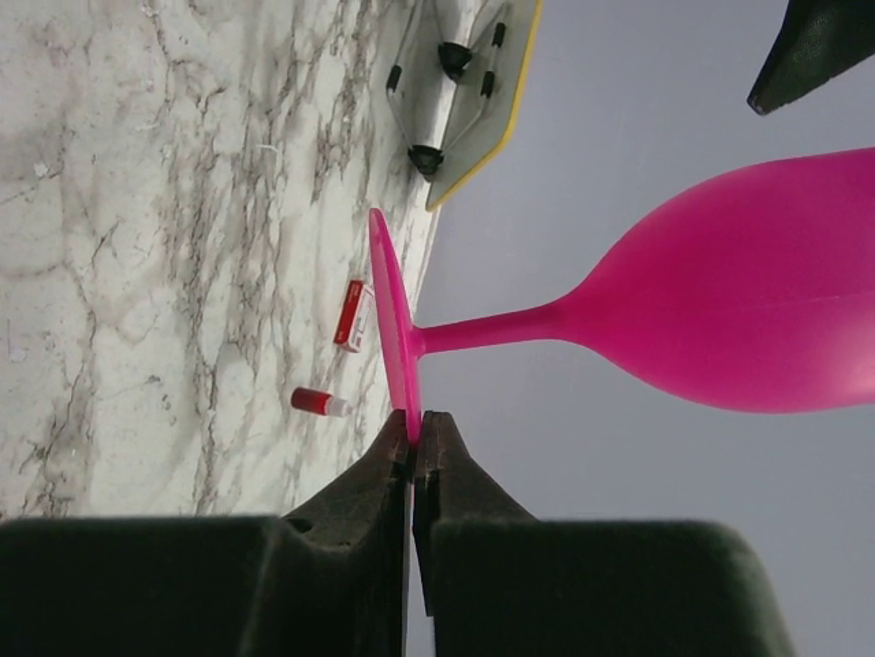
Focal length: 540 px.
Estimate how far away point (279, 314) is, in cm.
44.0
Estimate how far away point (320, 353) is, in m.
0.520
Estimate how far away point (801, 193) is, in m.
0.137
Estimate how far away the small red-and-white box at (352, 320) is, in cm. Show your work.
Physical size: about 7.0 cm
Edge pixels: (345, 348), (363, 282)
Size in pixels = sqrt((363 - 345)^2 + (348 - 282)^2) = 68 px
Depth = focal length * physical size / size in pixels = 540 * 7.0 / 68 = 55.6 cm
